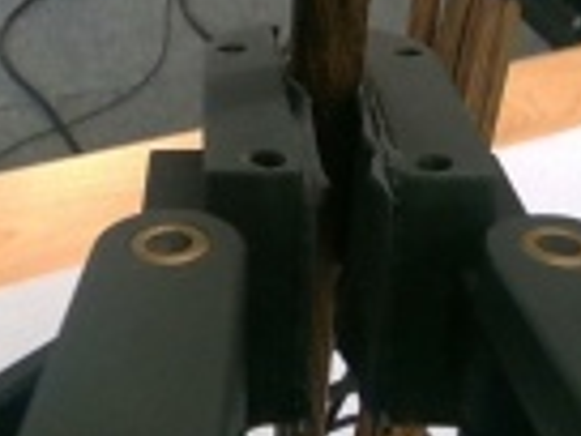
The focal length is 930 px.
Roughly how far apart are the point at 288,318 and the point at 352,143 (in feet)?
0.07

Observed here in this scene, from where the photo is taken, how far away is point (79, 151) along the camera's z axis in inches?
53.18

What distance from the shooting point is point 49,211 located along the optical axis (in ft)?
1.42

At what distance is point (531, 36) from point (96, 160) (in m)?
1.45

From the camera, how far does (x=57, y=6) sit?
1.57 m

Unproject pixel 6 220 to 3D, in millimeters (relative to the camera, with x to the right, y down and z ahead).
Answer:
(-131, 1, 425)

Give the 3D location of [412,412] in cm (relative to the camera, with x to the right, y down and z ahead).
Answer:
(1.2, 1.8, 9.2)

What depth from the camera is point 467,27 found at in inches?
8.21

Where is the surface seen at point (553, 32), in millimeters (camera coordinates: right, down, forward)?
(507, -361, 1784)

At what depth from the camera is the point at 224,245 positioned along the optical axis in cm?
7.6

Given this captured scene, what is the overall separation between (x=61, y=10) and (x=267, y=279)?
1.58m

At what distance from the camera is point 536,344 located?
0.07 meters

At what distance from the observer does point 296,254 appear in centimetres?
8.5

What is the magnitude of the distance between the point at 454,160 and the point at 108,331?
3.6cm

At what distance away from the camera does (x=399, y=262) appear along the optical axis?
0.09 m

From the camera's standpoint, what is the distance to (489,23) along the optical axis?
0.679ft

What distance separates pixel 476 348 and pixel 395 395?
0.035 ft
